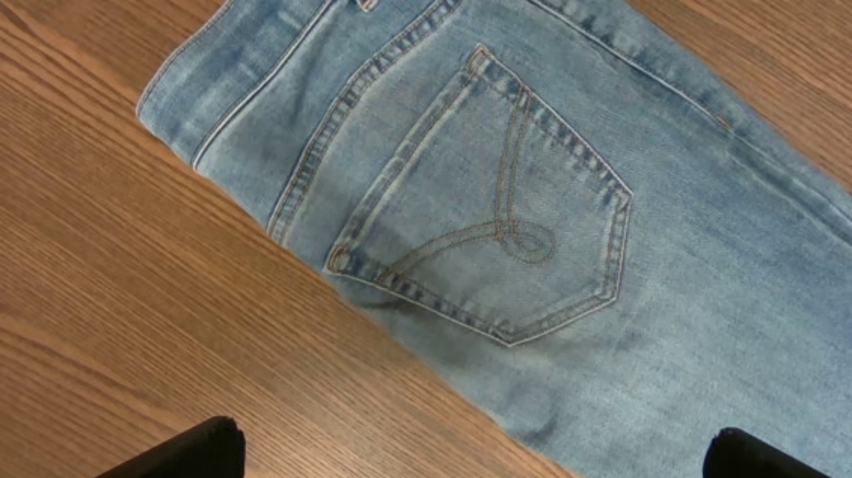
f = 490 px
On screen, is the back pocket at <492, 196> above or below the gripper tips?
above
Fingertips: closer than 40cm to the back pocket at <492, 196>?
yes
